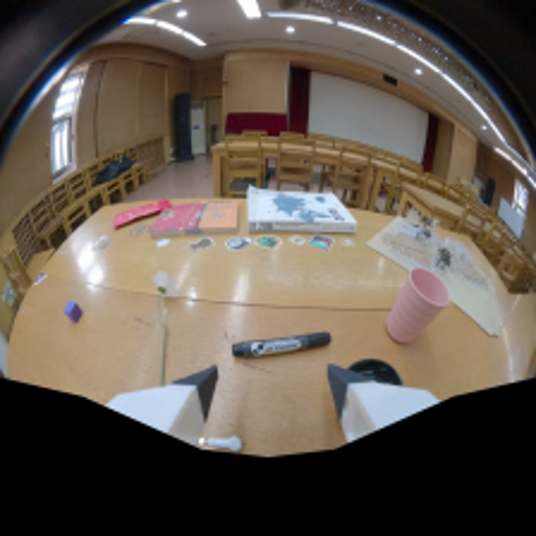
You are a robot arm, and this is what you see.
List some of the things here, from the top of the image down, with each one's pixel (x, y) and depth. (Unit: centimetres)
- red book: [139, 211]; 57.0 cm
- white box: [269, 211]; 52.5 cm
- orange book: [218, 216]; 52.6 cm
- red book: [183, 218]; 51.2 cm
- small white plastic object: [104, 240]; 45.9 cm
- round sticker: [238, 242]; 46.4 cm
- round sticker: [266, 242]; 47.0 cm
- white artificial flower: [161, 281]; 30.0 cm
- pink plastic cup: [424, 295]; 26.9 cm
- black marker pen: [295, 343]; 26.0 cm
- black round lid: [374, 369]; 22.4 cm
- small white plastic object: [226, 443]; 16.0 cm

